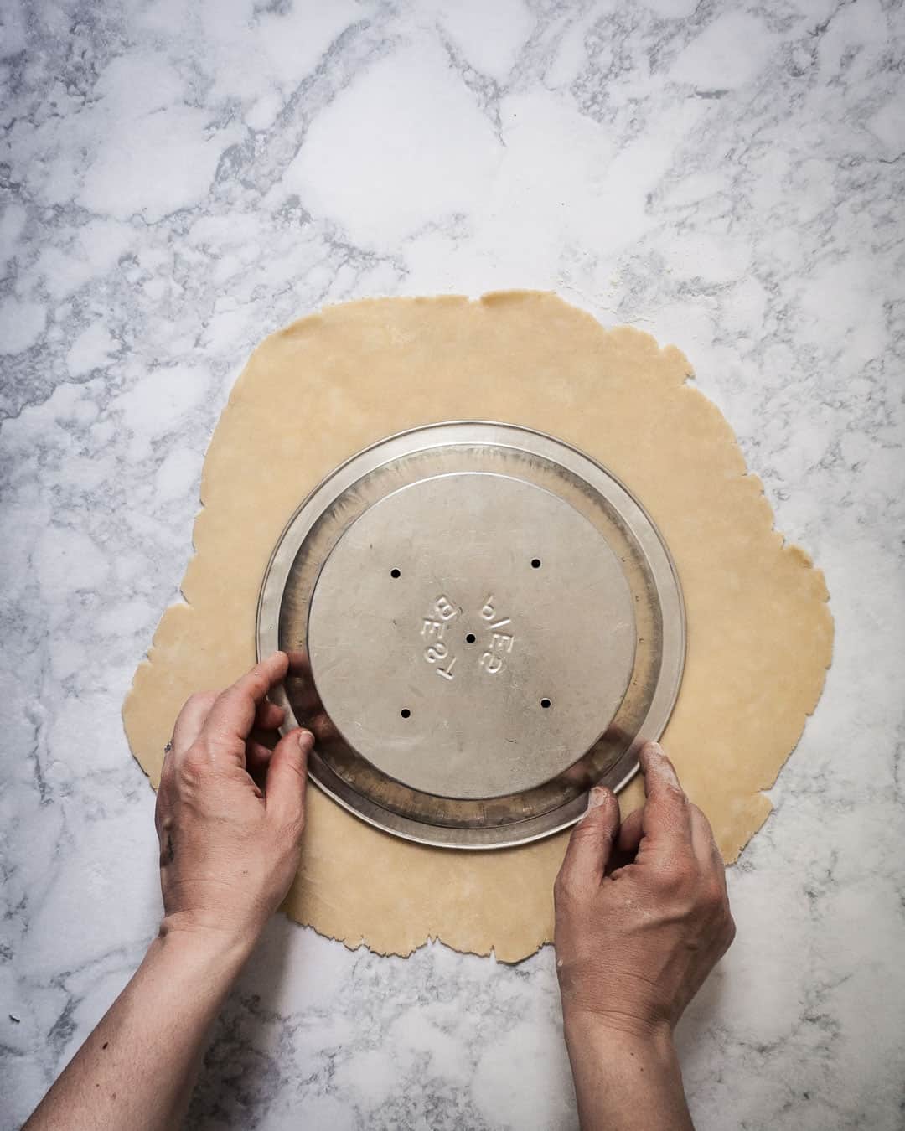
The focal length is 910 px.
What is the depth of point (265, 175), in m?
0.531
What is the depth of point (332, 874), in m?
0.493
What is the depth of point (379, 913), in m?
0.492
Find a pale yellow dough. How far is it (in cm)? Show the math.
Position in the image: (576, 405)
Opposite edges: (231, 400), (779, 766)
Size in pixels = √((779 - 231)² + (766 - 400)²) = 659 px
Real size ≈ 36.5 cm
Distance = focal length · real size / size in pixels = 910 · 36.5 / 659 = 50.4 cm
